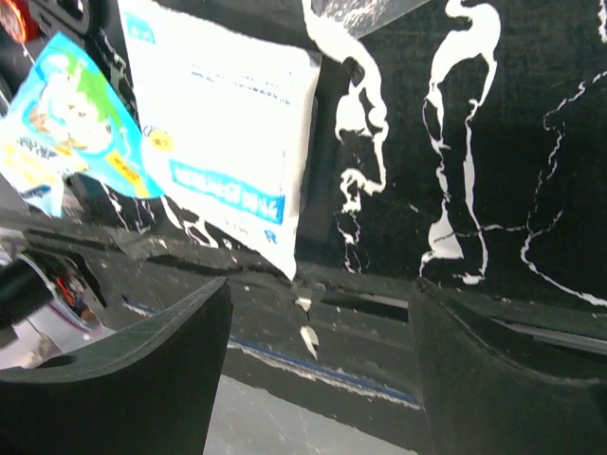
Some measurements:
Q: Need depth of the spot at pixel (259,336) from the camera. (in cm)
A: 30.2 cm
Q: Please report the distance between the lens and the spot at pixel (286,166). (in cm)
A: 16.3 cm
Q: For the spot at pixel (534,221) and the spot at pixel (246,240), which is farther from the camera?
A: the spot at pixel (246,240)
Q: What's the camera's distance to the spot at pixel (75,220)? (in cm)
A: 36.9 cm
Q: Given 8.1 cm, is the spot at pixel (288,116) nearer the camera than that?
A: no
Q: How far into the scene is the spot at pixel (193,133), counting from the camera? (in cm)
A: 18.2 cm
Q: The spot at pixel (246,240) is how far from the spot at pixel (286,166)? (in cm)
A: 6.1 cm
